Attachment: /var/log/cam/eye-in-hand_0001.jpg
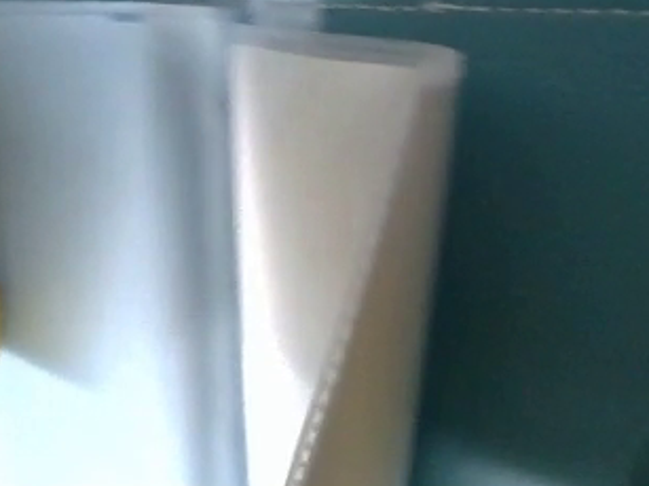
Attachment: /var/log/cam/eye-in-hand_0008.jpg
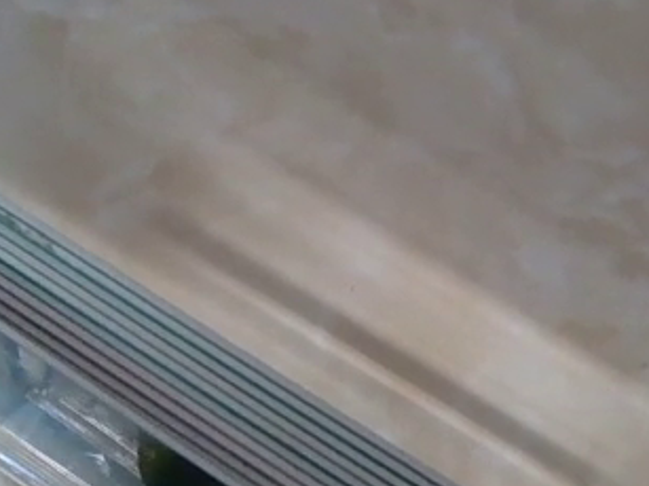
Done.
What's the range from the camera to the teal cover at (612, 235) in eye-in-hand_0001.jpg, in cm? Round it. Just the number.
9
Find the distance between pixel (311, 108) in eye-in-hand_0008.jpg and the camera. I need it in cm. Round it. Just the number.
19
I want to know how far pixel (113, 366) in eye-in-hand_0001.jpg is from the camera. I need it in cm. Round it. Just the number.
13
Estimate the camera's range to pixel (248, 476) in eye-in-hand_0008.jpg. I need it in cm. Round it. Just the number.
8
